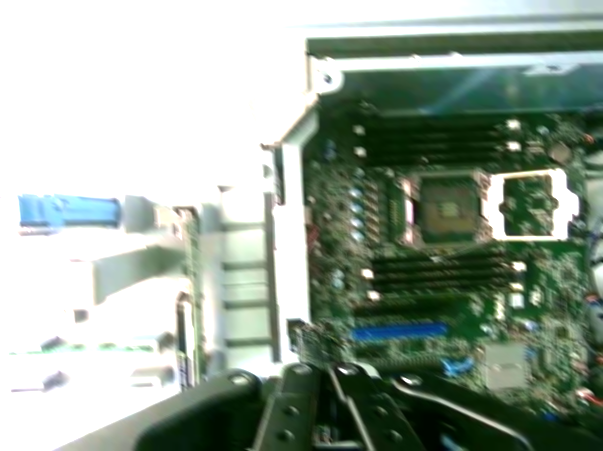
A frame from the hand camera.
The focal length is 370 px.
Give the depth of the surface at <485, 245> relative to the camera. 365 millimeters
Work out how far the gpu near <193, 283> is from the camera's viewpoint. 301 millimeters
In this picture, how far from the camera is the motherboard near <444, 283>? 363 millimeters
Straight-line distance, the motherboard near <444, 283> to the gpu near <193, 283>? 236 millimeters
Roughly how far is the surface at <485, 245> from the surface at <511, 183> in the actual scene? 67 millimeters
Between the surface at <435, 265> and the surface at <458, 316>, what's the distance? 58 millimeters
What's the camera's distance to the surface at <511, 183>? 365 millimeters
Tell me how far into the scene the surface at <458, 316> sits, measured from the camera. 369 millimeters
